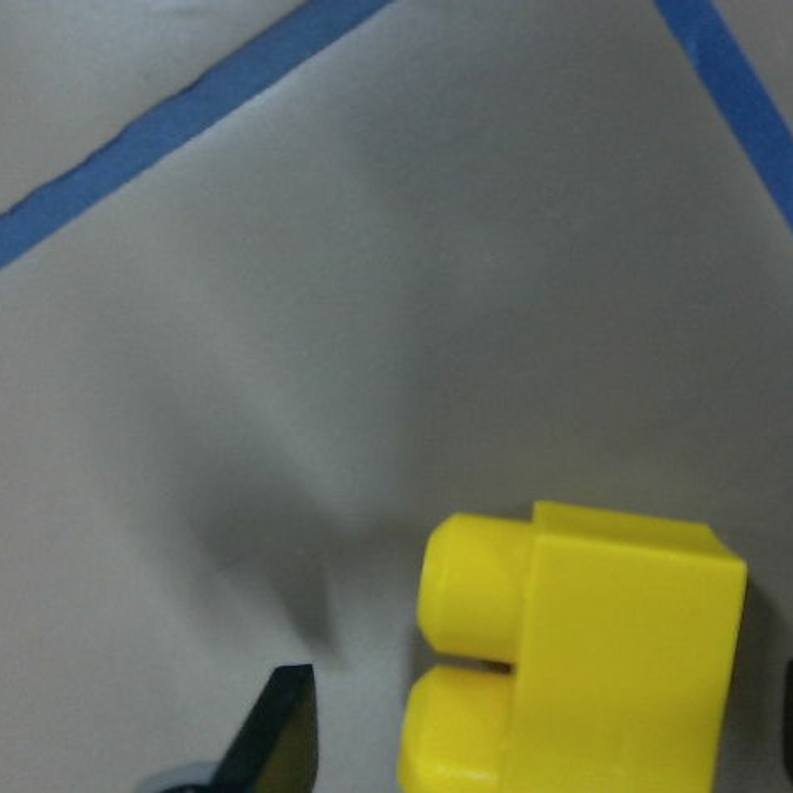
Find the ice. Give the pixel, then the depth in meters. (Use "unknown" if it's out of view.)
unknown
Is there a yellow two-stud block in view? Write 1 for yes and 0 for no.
1
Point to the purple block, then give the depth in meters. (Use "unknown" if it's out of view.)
unknown
